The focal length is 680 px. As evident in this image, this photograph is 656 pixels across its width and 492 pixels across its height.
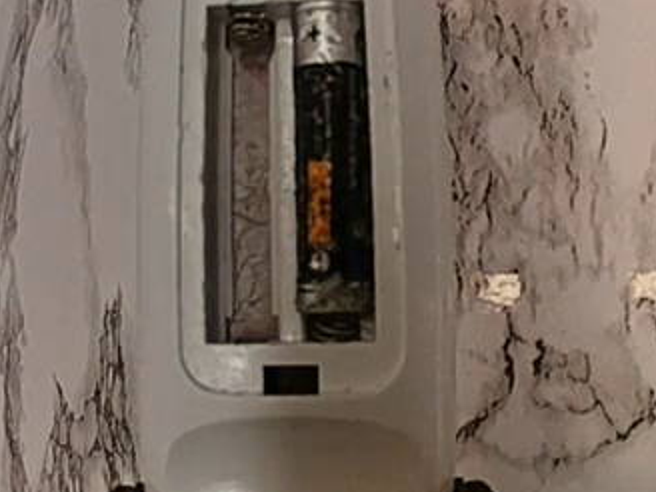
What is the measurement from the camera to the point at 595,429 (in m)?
0.117

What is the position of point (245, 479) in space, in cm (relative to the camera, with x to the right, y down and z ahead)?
(-1.0, 3.0, 8.2)

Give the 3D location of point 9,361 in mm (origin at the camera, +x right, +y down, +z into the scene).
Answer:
(-143, 55, 281)

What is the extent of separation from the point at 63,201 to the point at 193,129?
7.73 inches

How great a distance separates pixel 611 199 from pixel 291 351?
71mm

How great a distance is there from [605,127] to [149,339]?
9.1 cm

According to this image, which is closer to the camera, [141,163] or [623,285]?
[141,163]

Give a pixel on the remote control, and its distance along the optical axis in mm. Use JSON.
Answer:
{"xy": [301, 467], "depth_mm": 82}

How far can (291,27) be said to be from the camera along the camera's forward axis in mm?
89

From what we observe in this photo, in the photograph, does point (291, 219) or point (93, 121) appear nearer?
point (291, 219)

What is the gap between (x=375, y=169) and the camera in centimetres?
8.6

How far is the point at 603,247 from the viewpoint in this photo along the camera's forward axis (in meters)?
0.120

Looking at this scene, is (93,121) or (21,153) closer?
(93,121)

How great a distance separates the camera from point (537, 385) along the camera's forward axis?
0.126 metres

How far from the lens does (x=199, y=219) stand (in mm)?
86

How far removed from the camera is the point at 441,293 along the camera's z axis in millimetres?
88

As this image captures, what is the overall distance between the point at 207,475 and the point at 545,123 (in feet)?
0.304

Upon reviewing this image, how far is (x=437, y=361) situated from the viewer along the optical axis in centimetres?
8.7
